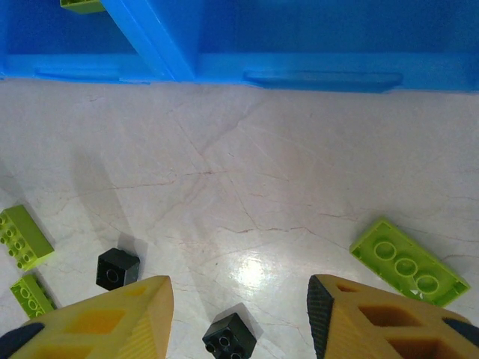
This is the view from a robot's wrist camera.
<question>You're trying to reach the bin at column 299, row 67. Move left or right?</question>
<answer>right</answer>
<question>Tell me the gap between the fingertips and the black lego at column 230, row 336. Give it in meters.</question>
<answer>0.171</answer>
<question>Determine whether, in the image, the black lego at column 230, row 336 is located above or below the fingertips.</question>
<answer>below</answer>
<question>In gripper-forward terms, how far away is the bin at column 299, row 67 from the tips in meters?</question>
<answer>0.083</answer>
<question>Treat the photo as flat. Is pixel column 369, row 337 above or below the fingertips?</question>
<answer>below</answer>
